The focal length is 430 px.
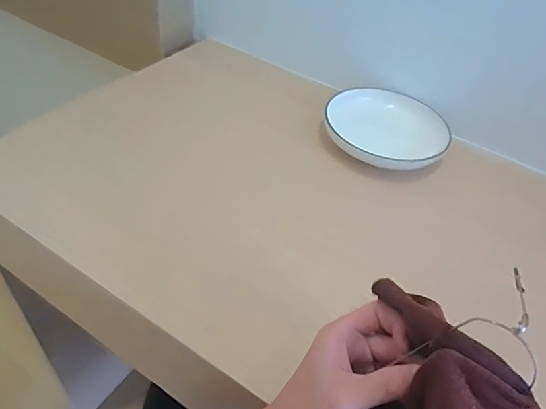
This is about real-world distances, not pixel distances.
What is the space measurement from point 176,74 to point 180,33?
126 mm

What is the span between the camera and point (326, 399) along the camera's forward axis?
28.4 cm

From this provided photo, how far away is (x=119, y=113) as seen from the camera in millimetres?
630

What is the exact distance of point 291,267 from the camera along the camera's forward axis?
0.685m

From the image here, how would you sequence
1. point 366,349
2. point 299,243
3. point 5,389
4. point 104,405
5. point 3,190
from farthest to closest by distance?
point 5,389 > point 104,405 > point 299,243 > point 3,190 > point 366,349

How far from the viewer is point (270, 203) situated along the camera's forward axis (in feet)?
2.203

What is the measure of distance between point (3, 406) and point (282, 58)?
5.387ft

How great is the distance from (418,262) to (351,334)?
16.12 inches

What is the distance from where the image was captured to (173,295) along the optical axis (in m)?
0.655

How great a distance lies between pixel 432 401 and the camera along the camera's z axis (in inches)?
9.42

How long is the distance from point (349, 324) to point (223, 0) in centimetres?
67.6

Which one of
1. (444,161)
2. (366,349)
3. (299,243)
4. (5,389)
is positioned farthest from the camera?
(5,389)

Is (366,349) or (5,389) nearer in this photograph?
(366,349)

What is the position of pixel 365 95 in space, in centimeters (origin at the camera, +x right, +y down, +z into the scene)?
(13.2, -15.5, 61.7)

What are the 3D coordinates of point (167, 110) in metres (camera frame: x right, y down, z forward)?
(-0.163, -0.145, 0.665)

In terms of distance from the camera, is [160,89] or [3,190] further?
[160,89]

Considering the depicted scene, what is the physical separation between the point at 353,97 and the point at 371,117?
0.140 ft

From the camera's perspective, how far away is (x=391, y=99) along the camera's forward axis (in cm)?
61.0

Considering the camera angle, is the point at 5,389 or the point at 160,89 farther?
the point at 5,389

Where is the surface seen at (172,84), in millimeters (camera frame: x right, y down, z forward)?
(-160, -190, 682)

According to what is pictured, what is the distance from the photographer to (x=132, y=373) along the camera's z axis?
3.534ft

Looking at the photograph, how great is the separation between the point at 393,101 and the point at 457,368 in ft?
1.454

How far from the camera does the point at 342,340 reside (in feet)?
0.969
